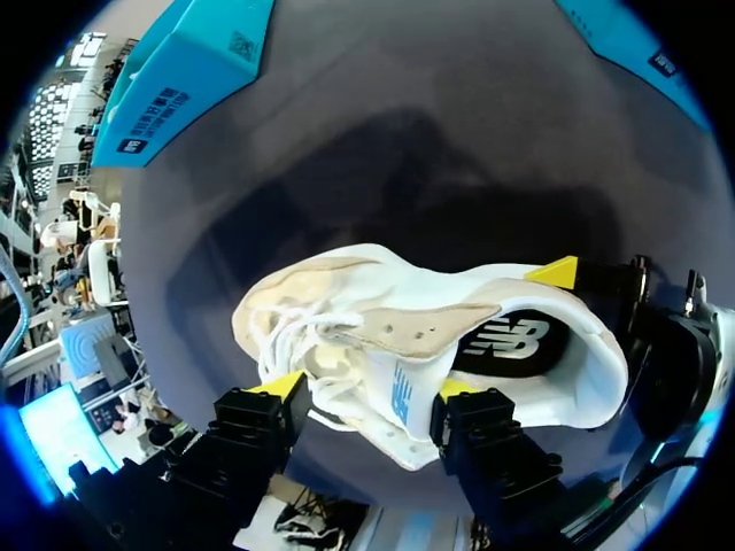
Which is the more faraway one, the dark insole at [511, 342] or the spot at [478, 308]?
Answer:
the dark insole at [511, 342]
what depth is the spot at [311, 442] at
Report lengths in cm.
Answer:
27.5 cm
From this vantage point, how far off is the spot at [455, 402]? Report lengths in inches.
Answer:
3.1 in
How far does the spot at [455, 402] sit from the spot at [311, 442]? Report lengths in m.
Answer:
0.285 m
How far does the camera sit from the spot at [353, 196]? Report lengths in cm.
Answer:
19.5 cm
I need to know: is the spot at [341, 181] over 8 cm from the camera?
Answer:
yes
